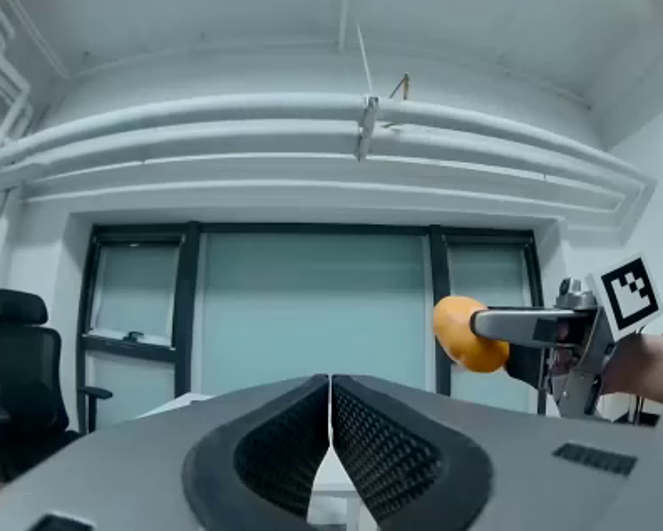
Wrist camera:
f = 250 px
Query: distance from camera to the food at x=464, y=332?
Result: 0.8 feet
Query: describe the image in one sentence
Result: A wide-angle view past closed black gripper fingers into a white room with dark-framed windows, ceiling pipes, an office chair on the left and another gripper holding a rounded object on the right.
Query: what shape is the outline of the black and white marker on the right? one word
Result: Square
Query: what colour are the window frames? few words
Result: Dark grey or black
